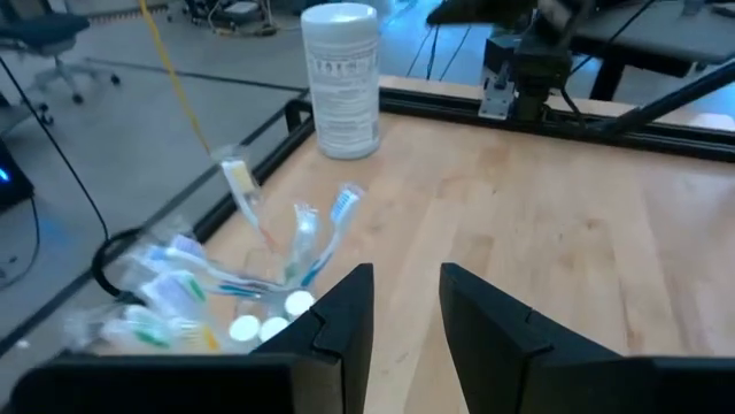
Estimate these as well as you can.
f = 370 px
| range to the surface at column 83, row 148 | 228.0 centimetres |
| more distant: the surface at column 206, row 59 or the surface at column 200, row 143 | the surface at column 206, row 59 |
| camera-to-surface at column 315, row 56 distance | 51.0 centimetres |
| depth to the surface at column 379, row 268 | 43.5 centimetres |
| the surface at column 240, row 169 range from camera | 27.4 centimetres |
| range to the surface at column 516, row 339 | 6.3 centimetres |
